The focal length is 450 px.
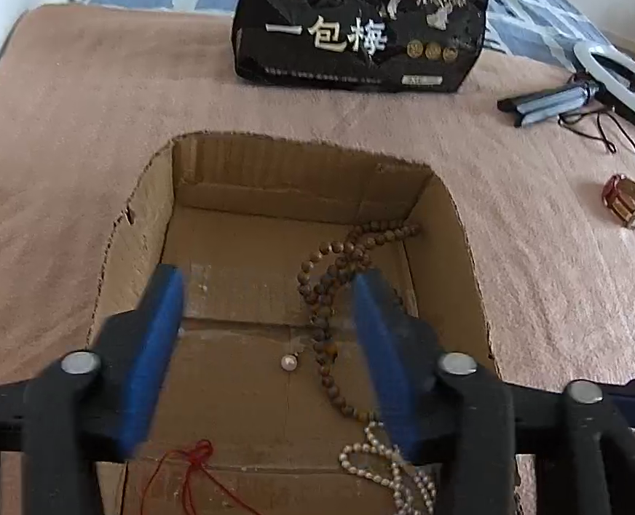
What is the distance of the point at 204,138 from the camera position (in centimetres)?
24.1

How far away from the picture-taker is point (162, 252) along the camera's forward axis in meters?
0.255

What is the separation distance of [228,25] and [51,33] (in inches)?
7.26

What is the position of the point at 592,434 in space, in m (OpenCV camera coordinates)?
(0.049, 0.034, 0.064)

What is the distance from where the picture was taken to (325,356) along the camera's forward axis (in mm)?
243

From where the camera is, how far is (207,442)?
0.205 meters

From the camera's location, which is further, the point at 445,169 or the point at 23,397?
the point at 445,169

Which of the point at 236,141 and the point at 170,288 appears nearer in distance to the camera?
the point at 170,288

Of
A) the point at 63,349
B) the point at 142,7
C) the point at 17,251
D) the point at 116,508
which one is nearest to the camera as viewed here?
the point at 116,508

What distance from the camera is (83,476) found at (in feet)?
0.176

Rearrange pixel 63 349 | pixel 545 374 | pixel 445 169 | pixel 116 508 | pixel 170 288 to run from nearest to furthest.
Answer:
pixel 170 288 → pixel 116 508 → pixel 63 349 → pixel 545 374 → pixel 445 169

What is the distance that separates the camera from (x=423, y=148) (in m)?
0.369

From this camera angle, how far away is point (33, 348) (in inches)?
8.13

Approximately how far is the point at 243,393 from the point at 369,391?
0.220 ft

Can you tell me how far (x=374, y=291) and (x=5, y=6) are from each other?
17.28 inches

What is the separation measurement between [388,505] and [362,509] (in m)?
0.013

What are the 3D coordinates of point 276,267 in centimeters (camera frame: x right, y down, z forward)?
(-2.4, 0.6, 26.9)

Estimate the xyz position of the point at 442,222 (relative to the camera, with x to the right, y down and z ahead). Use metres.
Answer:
(0.072, -0.018, 0.253)

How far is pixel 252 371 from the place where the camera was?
0.760ft

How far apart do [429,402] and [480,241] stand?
26.7 centimetres

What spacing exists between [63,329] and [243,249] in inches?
4.60

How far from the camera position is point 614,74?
0.617 meters

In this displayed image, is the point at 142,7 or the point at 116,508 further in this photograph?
the point at 142,7
